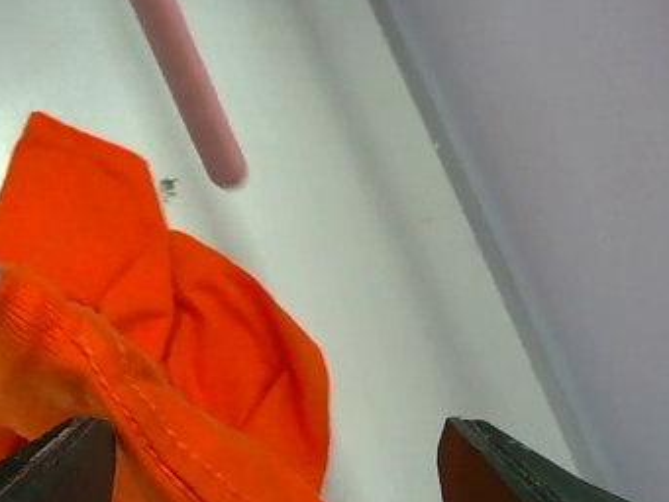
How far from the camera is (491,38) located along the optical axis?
68.7 centimetres

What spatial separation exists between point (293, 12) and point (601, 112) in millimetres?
270

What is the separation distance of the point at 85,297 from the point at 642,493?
0.51m

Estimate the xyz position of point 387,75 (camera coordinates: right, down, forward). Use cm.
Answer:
(4.6, -15.7, 72.1)

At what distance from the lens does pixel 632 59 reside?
593mm

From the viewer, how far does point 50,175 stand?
528 millimetres

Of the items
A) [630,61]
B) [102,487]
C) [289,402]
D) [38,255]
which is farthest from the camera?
[630,61]

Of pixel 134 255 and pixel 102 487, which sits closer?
pixel 102 487

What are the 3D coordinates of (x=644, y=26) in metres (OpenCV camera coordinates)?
(0.218, -0.157, 0.579)

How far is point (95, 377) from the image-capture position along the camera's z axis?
145 millimetres

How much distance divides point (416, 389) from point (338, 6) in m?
0.35

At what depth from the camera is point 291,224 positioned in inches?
24.38

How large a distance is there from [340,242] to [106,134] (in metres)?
0.20

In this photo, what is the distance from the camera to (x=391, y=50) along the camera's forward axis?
29.11 inches

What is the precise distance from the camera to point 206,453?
6.00 inches

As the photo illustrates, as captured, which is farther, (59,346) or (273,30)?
(273,30)

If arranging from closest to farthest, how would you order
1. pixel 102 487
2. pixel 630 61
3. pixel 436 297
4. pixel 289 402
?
pixel 102 487 < pixel 289 402 < pixel 630 61 < pixel 436 297

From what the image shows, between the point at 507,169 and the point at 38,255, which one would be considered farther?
the point at 507,169

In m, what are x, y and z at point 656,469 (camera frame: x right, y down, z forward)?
(0.273, 0.186, 0.661)

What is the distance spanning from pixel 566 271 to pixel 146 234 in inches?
14.35

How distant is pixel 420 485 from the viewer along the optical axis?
60.0 cm

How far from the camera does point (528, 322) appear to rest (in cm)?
71.7

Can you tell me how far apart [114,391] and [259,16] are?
572mm
